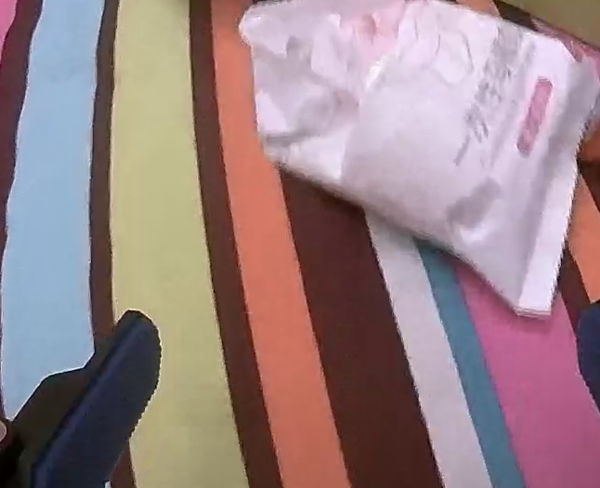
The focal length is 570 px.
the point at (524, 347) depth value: 15 centimetres.
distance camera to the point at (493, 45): 15 centimetres.
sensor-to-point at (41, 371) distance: 15 centimetres.
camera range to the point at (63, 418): 8 centimetres.
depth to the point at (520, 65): 15 centimetres.
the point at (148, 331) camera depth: 11 centimetres.
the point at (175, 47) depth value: 20 centimetres.
